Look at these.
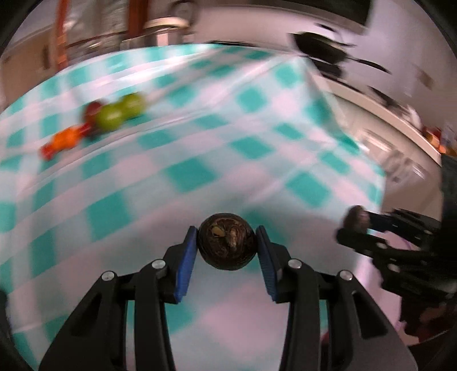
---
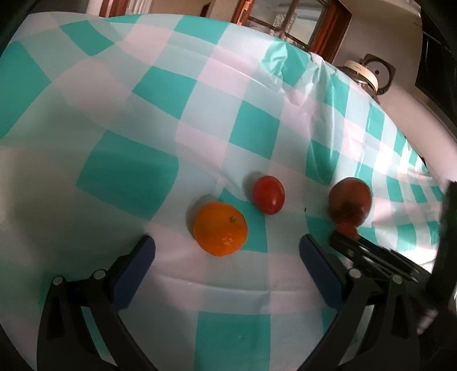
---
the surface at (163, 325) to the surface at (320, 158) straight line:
26.1 centimeters
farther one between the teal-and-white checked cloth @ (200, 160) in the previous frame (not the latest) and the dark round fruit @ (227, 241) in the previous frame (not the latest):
the teal-and-white checked cloth
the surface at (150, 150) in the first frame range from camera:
25.1 centimeters
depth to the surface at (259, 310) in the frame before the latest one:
11.7 centimeters
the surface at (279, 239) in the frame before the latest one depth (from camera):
16.7 centimeters
